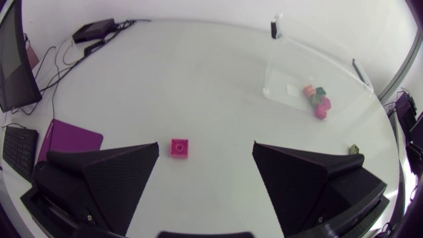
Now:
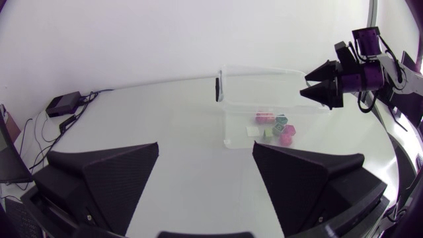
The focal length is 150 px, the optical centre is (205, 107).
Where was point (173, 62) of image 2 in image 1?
[222, 5]
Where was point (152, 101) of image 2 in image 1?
[192, 36]
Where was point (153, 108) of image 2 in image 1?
[193, 42]
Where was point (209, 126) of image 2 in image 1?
[250, 72]
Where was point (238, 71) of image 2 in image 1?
[294, 25]
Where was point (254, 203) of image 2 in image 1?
hidden
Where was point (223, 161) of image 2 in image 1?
[259, 110]
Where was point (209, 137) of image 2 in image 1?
[248, 82]
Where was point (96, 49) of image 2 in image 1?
out of view
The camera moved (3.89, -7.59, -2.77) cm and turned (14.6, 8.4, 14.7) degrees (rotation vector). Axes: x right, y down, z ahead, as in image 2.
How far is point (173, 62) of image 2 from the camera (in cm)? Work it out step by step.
In image 1: (222, 5)
Lens distortion: too large to triangulate
Depth by eye ≈ 64.2 cm
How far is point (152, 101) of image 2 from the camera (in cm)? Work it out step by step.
In image 1: (192, 36)
Lens distortion: too large to triangulate
Depth by eye ≈ 57.6 cm
